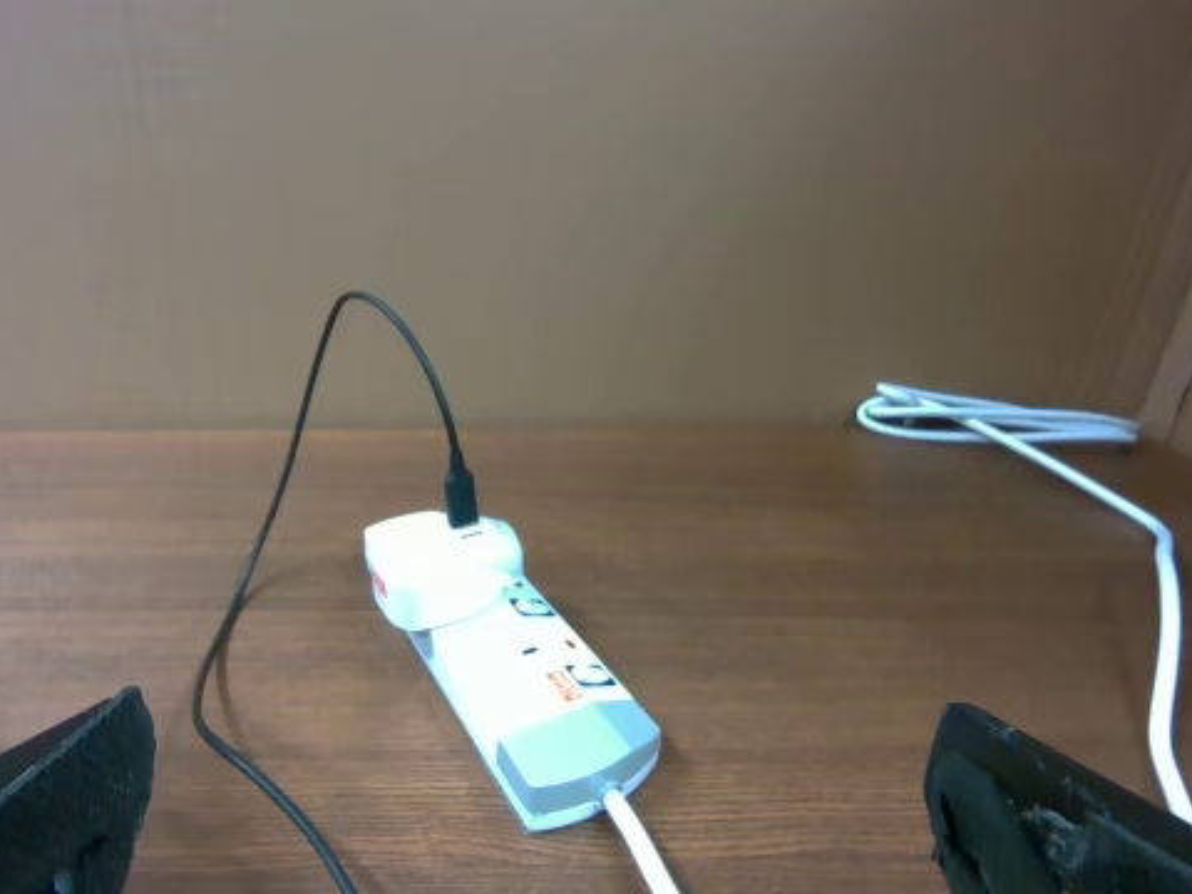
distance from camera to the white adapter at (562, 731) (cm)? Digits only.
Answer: 31.8
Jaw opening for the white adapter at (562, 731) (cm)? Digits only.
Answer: 6.6
